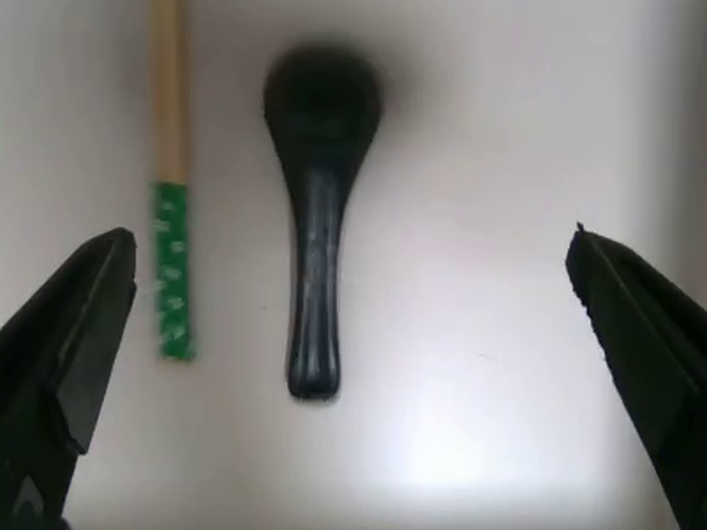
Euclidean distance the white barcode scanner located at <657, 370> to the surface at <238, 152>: White barcode scanner not visible.
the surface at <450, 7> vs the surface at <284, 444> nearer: The surface at <450, 7>.
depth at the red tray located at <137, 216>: Not in this picture.
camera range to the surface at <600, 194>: 25 cm.
